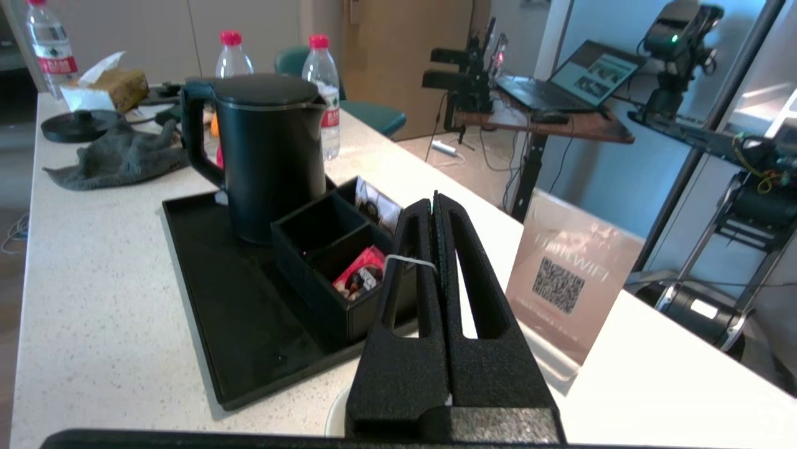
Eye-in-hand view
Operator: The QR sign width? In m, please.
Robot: 0.042 m
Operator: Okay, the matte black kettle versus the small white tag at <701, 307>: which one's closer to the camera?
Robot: the matte black kettle
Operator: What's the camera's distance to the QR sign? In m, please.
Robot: 0.376 m
